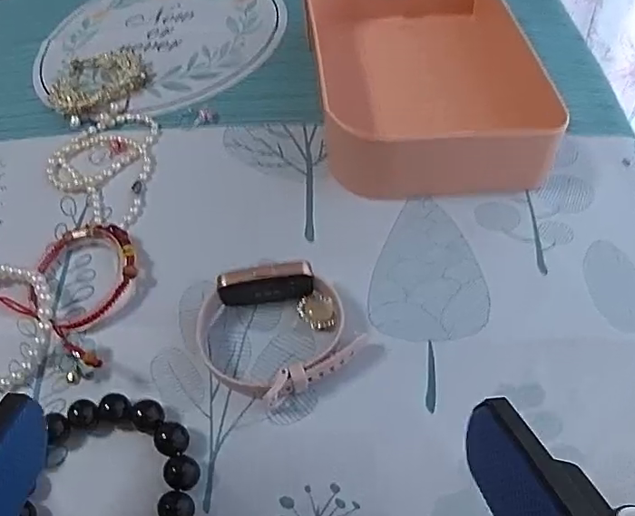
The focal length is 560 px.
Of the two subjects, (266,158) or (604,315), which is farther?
(266,158)

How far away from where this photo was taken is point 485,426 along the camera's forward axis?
0.107m

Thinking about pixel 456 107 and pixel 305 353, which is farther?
pixel 456 107

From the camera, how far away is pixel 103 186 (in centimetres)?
31.4

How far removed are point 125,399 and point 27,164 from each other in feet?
0.628

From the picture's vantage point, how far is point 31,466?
0.096 m

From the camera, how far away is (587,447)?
0.219 meters

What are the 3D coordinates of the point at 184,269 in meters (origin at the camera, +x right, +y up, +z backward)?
(-0.068, -0.006, -0.279)

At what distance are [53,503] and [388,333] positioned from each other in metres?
0.174

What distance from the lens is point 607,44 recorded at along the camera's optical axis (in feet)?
1.813

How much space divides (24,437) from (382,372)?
17.4 cm

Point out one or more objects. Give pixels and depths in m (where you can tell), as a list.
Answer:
- black bead bracelet (180, 472)
- pink watch (262, 287): 0.254 m
- pearl necklace (57, 168)
- red cord bracelet (114, 303)
- empty peach tray (439, 163): 0.274 m

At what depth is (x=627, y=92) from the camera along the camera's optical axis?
586 mm

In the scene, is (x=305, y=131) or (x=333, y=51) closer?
(x=305, y=131)

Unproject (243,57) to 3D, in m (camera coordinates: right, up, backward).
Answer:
(-0.050, 0.142, -0.374)

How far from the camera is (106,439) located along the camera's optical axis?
9.09 inches

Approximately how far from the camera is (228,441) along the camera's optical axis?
0.231 metres

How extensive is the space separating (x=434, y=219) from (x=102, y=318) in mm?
179
